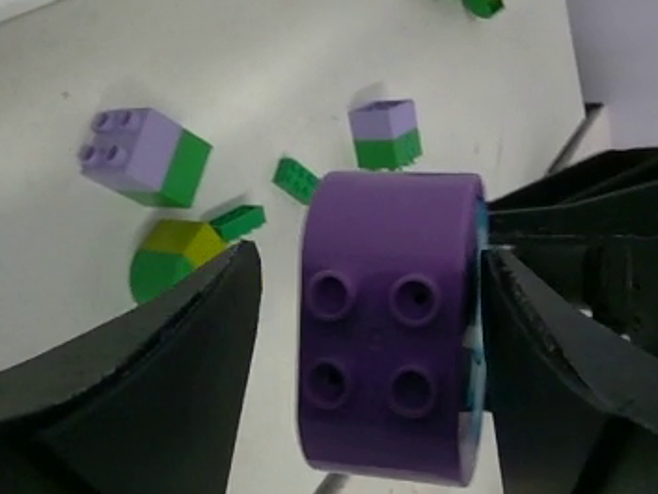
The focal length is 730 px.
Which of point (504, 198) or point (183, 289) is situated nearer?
point (183, 289)

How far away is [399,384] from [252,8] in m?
0.308

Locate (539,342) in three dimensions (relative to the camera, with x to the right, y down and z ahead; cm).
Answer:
(2.7, 1.2, 9.4)

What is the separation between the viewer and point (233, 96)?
15.31 inches

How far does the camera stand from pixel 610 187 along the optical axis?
0.614 ft

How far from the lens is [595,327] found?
0.099 metres

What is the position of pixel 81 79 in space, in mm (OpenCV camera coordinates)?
(-107, -73, 319)

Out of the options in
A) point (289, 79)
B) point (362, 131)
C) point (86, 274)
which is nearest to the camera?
point (86, 274)

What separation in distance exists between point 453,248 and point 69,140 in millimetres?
232

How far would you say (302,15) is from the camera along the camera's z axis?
16.82 inches

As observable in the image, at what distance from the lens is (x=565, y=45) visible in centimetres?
77.0

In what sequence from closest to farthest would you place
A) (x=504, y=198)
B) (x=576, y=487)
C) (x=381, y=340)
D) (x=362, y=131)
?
(x=576, y=487) → (x=381, y=340) → (x=504, y=198) → (x=362, y=131)

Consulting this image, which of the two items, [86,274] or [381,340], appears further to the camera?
[86,274]

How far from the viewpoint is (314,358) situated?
13.9 cm

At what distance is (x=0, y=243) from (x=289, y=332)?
184 millimetres

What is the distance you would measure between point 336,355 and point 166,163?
20.4 centimetres

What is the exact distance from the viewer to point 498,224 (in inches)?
6.71

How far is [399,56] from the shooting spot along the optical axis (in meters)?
0.512

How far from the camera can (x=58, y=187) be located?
0.316 meters

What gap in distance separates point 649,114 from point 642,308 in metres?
0.716

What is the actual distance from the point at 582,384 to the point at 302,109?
370mm

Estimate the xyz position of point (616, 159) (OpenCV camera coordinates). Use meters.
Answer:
(0.082, -0.025, 0.201)
